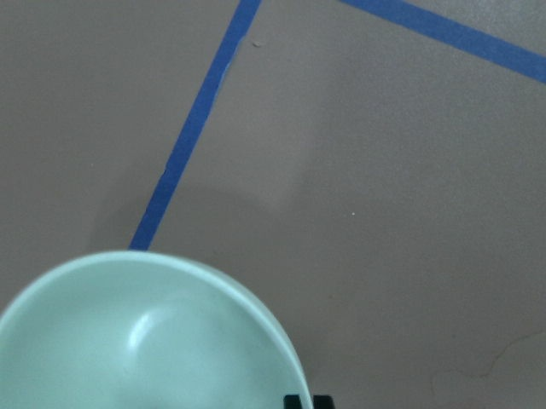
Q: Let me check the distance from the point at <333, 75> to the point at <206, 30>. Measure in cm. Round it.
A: They're about 7 cm apart.
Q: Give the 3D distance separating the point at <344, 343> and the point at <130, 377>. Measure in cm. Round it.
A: Best guess: 10 cm.
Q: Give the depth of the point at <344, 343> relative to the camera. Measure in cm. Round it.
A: Maybe 18 cm.
